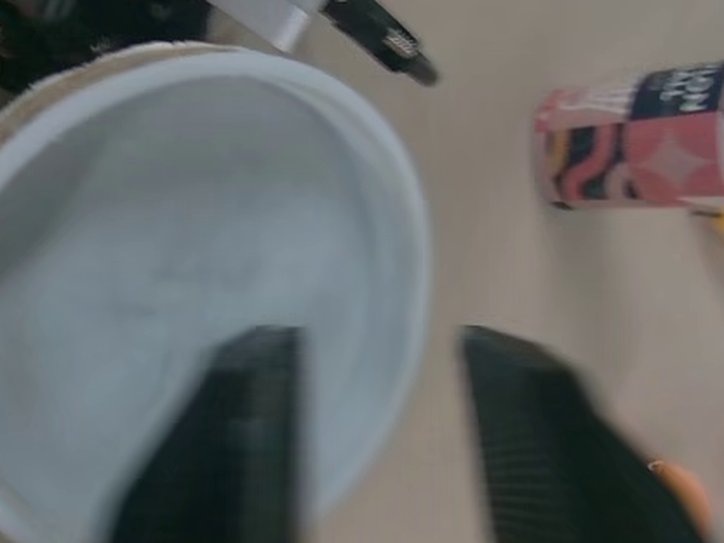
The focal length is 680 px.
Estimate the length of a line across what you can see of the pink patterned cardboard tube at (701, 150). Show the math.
Physical span ~ 6.0 cm
Edge pixels: (699, 64), (703, 204)
Apparent span = sqrt((703 - 699)**2 + (204 - 64)**2) = 140 px
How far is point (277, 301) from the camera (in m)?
0.127
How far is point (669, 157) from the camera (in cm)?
29.6
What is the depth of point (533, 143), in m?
0.354
